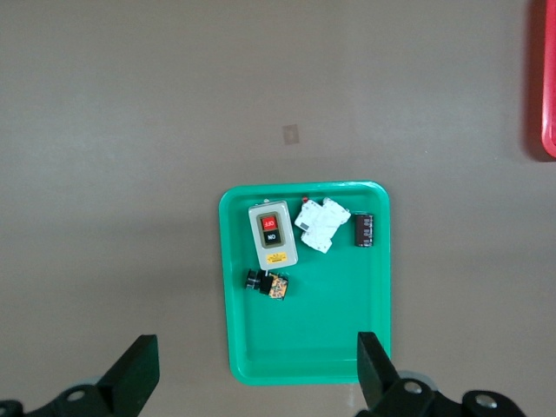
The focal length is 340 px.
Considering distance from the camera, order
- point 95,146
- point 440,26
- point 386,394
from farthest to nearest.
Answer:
point 95,146, point 440,26, point 386,394

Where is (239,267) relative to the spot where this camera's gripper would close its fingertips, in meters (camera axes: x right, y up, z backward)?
(-0.057, -0.027, -0.386)

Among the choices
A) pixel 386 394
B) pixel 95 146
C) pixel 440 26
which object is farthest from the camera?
pixel 95 146

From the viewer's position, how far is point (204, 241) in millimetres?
561

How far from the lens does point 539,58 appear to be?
511mm

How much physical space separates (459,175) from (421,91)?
0.146 metres

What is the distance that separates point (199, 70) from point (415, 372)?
0.618 meters

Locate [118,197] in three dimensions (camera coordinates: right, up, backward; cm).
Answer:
(-26.9, 2.4, -55.7)

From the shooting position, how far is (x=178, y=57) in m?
0.527

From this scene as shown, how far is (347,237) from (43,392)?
60.9cm

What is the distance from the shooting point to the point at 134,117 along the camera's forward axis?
1.772 feet

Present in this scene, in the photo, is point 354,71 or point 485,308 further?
point 485,308

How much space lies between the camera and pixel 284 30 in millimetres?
518

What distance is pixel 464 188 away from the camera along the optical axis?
1.764ft

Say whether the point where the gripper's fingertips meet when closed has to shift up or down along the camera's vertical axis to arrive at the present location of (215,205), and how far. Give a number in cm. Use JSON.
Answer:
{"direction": "up", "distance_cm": 7.3}

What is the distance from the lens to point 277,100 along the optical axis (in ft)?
1.740

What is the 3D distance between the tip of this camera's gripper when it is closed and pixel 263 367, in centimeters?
45.7

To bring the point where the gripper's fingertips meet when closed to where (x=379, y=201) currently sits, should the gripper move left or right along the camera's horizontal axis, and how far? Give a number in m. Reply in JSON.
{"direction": "right", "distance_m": 0.162}

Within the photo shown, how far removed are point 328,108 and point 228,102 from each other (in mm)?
158

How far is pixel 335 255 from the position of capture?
554mm

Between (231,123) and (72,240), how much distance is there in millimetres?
335

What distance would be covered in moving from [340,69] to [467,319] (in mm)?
463

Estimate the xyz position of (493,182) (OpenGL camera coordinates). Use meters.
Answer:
(0.340, 0.048, -0.535)

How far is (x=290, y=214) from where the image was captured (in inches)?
21.23

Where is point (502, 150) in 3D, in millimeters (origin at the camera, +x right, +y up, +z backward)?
(351, 97, -529)

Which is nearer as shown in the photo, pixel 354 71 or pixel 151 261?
pixel 354 71
